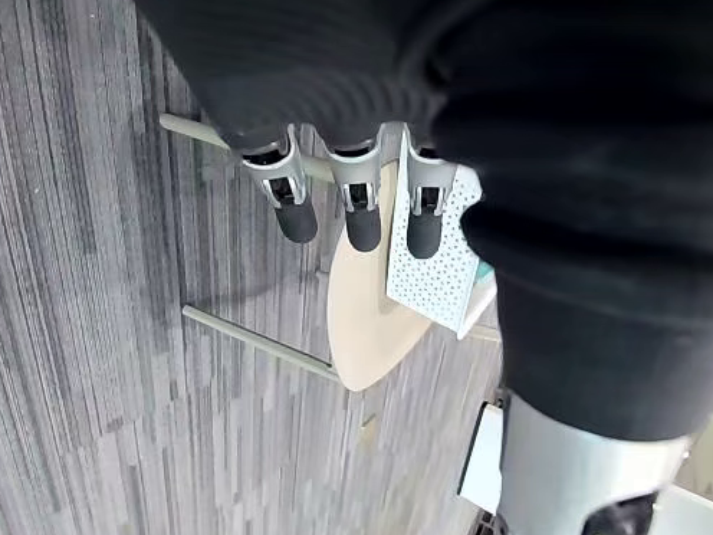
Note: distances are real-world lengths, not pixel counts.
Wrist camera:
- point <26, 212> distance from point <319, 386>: 39 in
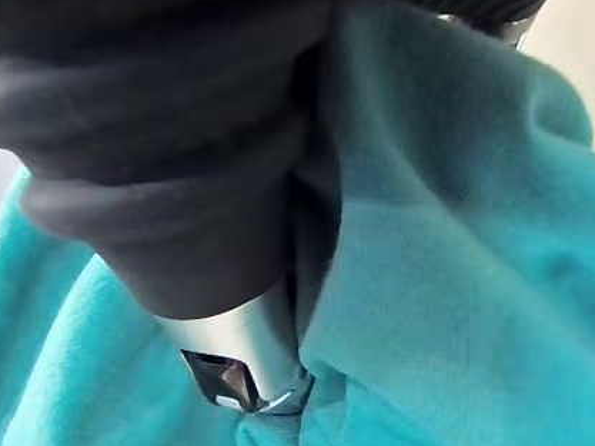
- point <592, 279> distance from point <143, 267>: 3 in
